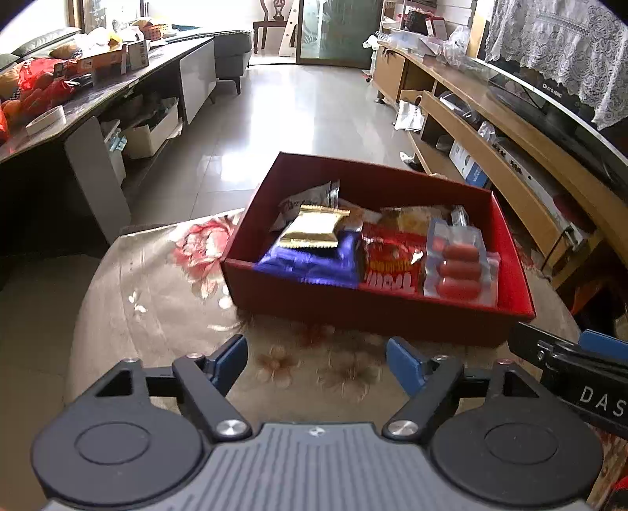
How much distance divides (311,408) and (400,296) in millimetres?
114

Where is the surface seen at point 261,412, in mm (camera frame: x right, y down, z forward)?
(-44, 112, 214)

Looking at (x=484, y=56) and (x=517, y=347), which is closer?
(x=517, y=347)

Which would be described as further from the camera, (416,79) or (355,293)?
(416,79)

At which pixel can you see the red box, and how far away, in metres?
(377, 315), 0.238 metres

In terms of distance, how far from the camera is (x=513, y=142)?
1.631 ft

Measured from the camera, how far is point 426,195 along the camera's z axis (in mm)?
331

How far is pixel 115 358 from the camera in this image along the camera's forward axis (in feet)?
0.735

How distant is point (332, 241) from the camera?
0.767 ft

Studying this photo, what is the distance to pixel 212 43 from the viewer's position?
1.004m

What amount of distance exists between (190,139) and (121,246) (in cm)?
92.9

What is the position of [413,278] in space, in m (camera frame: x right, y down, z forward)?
(0.088, 0.005, 0.257)

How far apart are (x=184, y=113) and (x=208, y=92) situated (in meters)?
0.399

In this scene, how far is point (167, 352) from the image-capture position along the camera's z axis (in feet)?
0.774

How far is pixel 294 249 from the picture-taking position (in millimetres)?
233

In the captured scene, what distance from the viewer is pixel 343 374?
0.784ft

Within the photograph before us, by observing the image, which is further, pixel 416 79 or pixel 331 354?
pixel 416 79

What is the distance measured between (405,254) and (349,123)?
115.4cm
